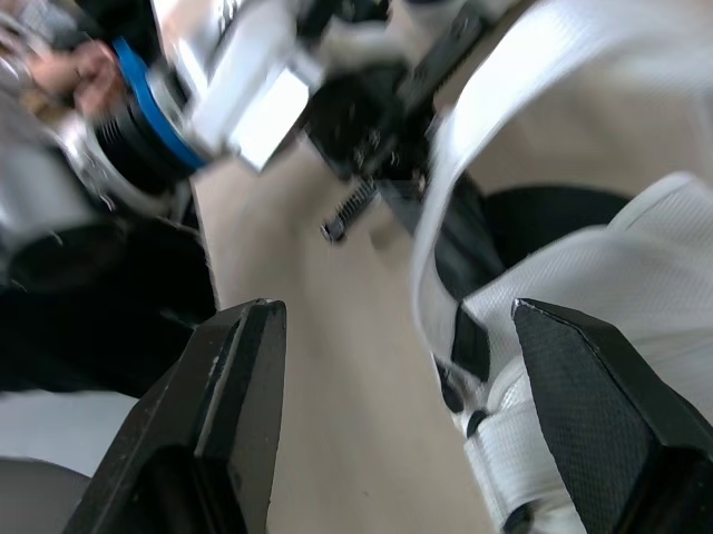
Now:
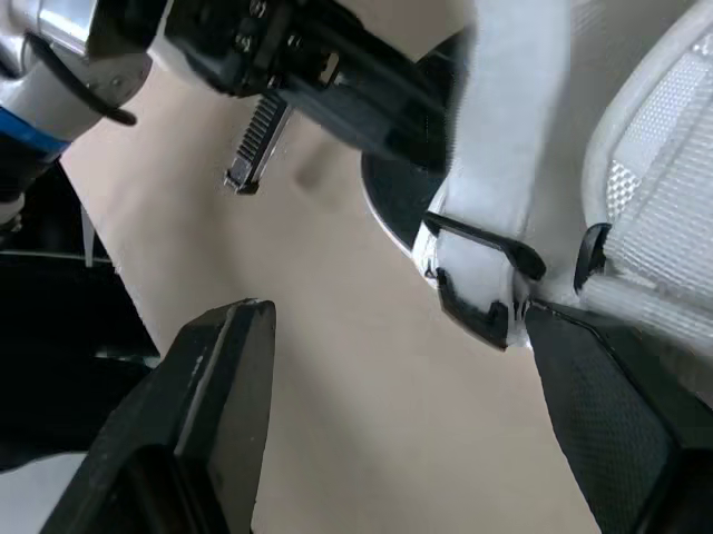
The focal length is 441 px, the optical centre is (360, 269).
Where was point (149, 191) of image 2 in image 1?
[255, 205]
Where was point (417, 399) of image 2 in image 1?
[418, 450]
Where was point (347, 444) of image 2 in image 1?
[354, 464]
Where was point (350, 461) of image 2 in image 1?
[353, 478]
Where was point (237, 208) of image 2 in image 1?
[322, 247]
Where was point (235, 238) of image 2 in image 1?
[313, 271]
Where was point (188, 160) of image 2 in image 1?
[293, 192]
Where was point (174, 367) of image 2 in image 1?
on the gripper
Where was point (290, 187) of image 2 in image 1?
[368, 247]
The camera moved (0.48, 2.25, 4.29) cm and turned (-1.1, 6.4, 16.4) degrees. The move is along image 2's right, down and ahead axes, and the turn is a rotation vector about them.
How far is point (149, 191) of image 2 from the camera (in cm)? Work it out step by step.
In image 1: (255, 205)
Lens distortion: small
Corrected for the turn = (255, 205) rotated by (1.1, -6.4, -16.4) degrees = (186, 235)
Shift in y = 235 - 191 = 44 px
Pixels from centre = 235 - 269 = -34 px
Depth = (focal length * move down - pixels from centre * move ahead) / shift = (441 * 2.25 - (-34) * 4.29) / 44 = (992.25 - (-145.86)) / 44 = 1138.11 / 44 = 25.9 cm
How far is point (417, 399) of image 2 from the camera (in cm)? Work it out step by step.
In image 1: (418, 450)
Lens distortion: small
Corrected for the turn = (418, 450) rotated by (1.1, -6.4, -16.4) degrees = (415, 422)
Shift in y = 422 - 399 = 23 px
Pixels from centre = 422 - 269 = 153 px
Depth = (focal length * move down - pixels from centre * move ahead) / shift = (441 * 2.25 - 153 * 4.29) / 23 = (992.25 - 656.37) / 23 = 335.88 / 23 = 14.6 cm
